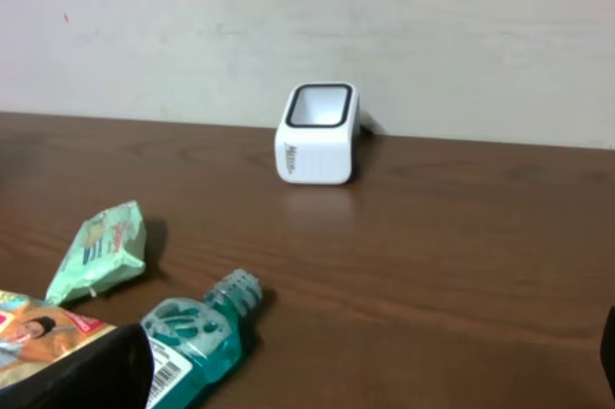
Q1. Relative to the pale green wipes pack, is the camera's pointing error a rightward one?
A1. Yes

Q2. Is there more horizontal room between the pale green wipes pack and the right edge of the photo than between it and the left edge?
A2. Yes

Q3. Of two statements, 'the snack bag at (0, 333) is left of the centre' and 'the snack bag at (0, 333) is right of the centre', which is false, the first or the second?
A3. The second

